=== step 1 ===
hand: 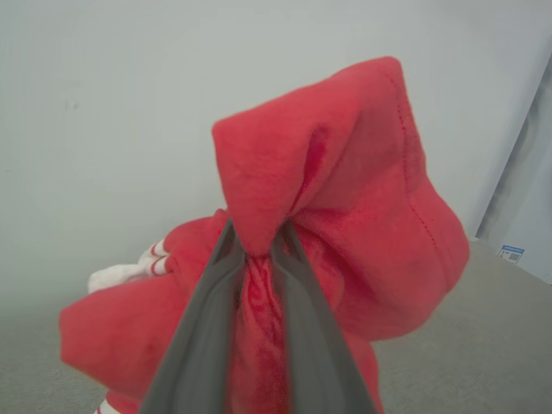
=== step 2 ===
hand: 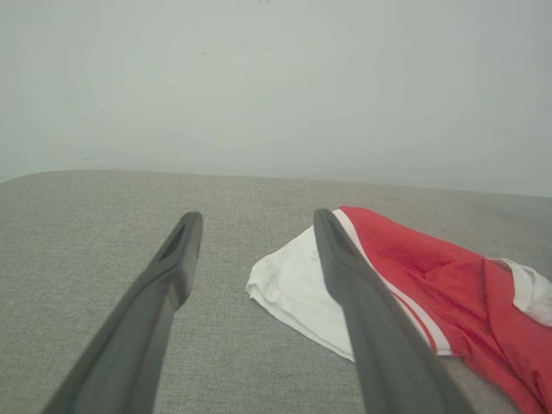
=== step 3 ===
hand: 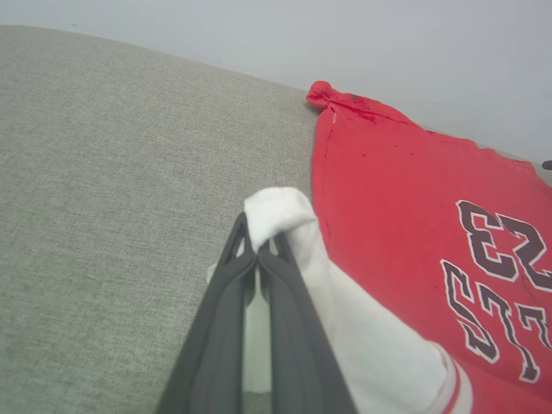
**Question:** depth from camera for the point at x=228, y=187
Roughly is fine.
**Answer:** 21 cm

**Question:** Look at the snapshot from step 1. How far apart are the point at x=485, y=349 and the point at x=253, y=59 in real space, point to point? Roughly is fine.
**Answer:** 54 cm

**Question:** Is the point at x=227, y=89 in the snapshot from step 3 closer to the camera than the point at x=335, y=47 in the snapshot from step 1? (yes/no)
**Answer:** yes

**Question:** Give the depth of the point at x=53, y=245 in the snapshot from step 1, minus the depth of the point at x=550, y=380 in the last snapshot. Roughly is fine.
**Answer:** 31 cm

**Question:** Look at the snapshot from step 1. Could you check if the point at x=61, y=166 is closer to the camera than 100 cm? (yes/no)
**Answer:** yes

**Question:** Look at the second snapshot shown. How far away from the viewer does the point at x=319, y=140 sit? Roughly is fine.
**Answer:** 60 cm

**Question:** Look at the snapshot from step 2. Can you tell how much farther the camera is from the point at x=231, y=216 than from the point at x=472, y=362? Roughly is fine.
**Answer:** 13 cm

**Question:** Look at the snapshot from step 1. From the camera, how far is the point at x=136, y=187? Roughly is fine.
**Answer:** 49 cm

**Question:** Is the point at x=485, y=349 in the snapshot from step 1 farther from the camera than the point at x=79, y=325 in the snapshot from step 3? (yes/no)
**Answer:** yes

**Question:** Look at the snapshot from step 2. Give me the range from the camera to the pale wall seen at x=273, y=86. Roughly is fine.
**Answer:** 53 cm

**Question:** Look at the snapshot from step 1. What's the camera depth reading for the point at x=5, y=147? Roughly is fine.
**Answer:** 39 cm

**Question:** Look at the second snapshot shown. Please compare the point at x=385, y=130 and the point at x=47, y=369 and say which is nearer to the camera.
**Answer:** the point at x=47, y=369

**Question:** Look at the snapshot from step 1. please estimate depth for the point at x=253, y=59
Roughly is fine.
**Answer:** 47 cm

